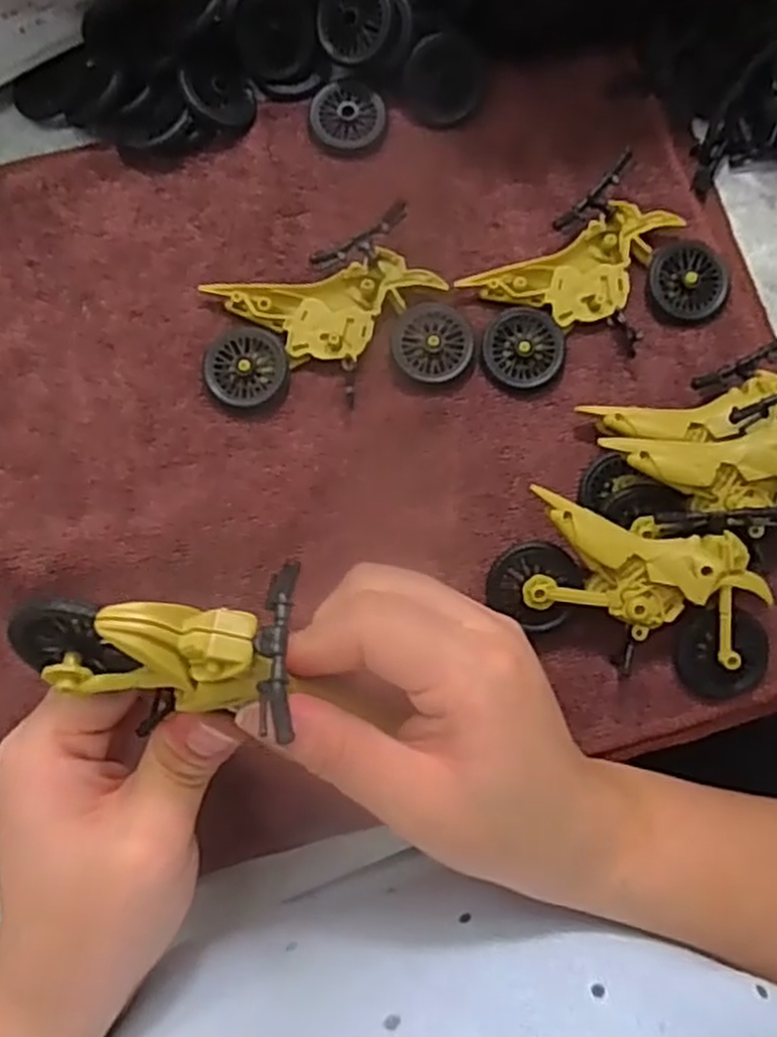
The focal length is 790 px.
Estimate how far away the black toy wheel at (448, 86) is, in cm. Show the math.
Opposite edges: (443, 31), (443, 129)
Actual size ≈ 4.6 cm
Size in the image = 129 − 31 = 98 px
Depth = focal length × actual size / size in the image = 790 × 4.6 / 98 = 37.1 cm
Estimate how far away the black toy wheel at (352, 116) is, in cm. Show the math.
Opposite edges: (308, 116), (387, 116)
Actual size ≈ 3.8 cm
Size in the image = 387 − 308 = 79 px
Depth = focal length × actual size / size in the image = 790 × 3.8 / 79 = 38.0 cm
